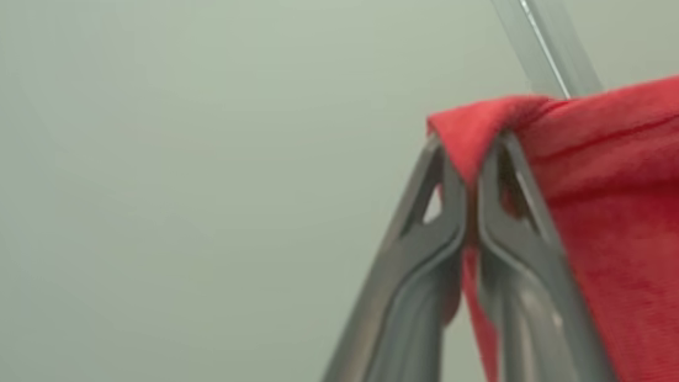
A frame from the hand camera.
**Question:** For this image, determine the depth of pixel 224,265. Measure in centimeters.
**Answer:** 54.9 centimeters

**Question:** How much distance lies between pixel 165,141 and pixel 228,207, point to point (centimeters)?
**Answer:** 7.8 centimeters

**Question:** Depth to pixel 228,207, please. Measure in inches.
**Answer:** 21.4 inches

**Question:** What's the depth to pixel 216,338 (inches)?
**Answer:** 21.8 inches

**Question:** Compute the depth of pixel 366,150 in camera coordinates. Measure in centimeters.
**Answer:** 53.1 centimeters

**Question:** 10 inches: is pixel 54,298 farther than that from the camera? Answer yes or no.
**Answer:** Yes

